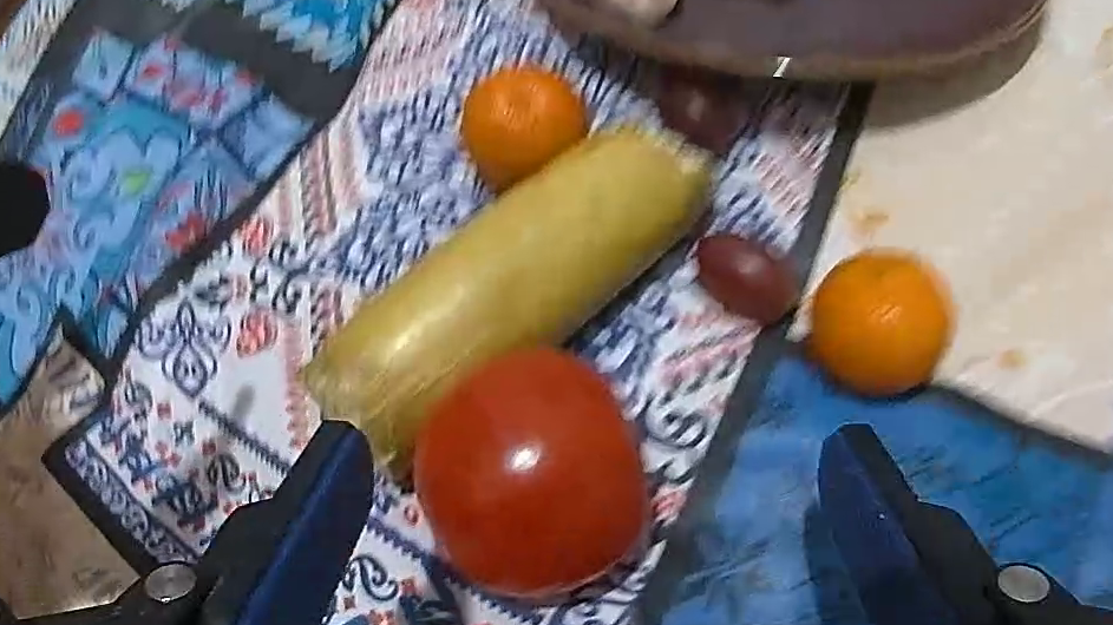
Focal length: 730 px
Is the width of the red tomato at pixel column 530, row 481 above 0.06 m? No
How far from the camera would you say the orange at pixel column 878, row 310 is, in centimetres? 14.4 cm
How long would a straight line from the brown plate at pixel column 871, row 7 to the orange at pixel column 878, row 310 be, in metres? 0.120 m
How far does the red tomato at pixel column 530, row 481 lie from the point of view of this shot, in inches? 4.7 in
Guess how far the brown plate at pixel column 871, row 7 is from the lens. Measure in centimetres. 21.5 cm
